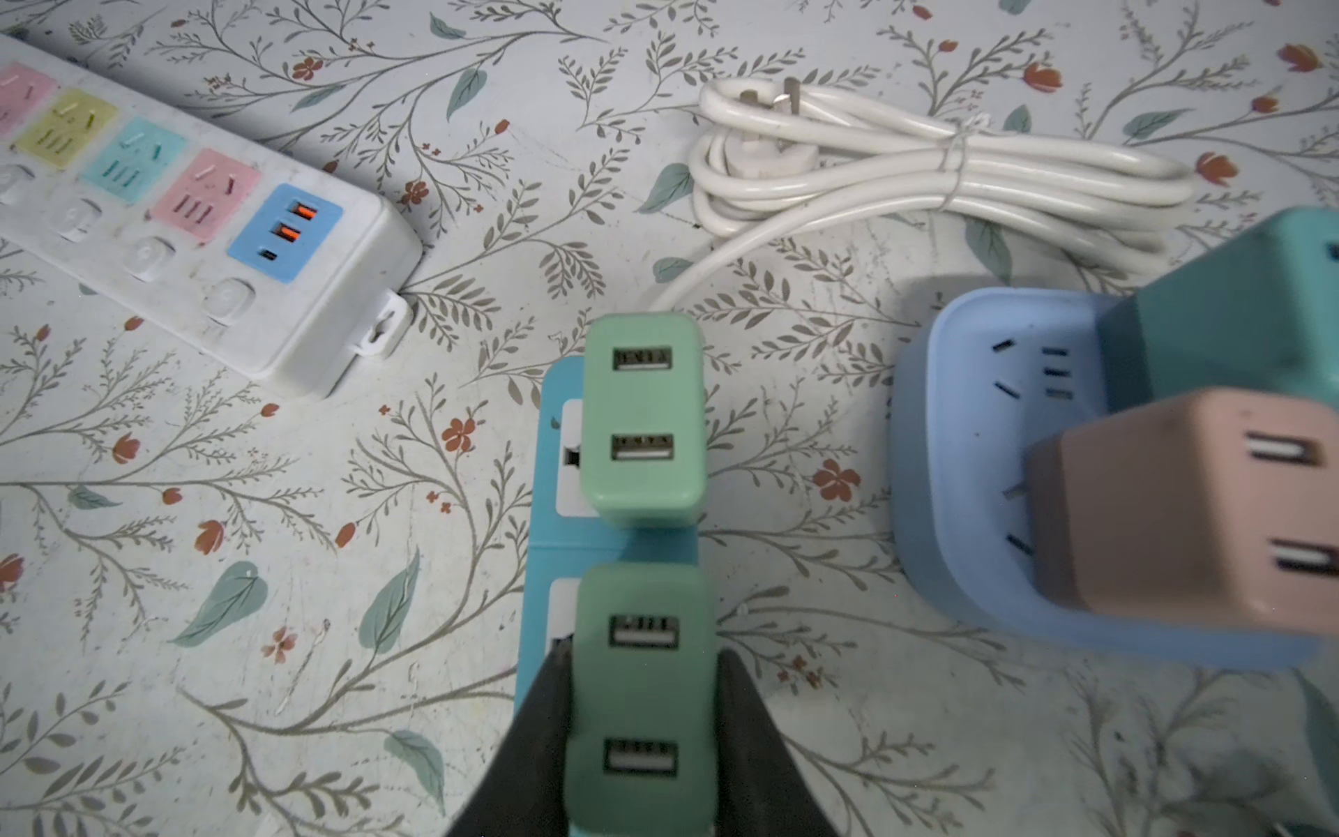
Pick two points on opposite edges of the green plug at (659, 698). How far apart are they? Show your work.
True size ≈ 2.4 cm
Edges: (572, 698), (713, 698)
Size in pixels = 713 - 572 = 141 px
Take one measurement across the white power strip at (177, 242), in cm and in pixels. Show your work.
True size ≈ 8.0 cm
Edges: (145, 317), (225, 131)
Size in pixels = √((225 - 145)² + (317 - 131)²) = 202 px
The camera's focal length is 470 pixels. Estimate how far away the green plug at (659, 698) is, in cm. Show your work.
Distance = focal length × true size / size in pixels = 470 × 2.4 / 141 = 8.0 cm
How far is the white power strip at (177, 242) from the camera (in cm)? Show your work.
Distance = focal length × true size / size in pixels = 470 × 8.0 / 202 = 18.6 cm
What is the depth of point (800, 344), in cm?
18.0
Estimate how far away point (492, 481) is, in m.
0.17
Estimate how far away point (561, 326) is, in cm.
18.9
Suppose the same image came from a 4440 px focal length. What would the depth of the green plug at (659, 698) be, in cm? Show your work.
Distance = focal length × true size / size in pixels = 4440 × 2.4 / 141 = 75.6 cm
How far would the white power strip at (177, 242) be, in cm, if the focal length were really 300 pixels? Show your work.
Distance = focal length × true size / size in pixels = 300 × 8.0 / 202 = 11.9 cm
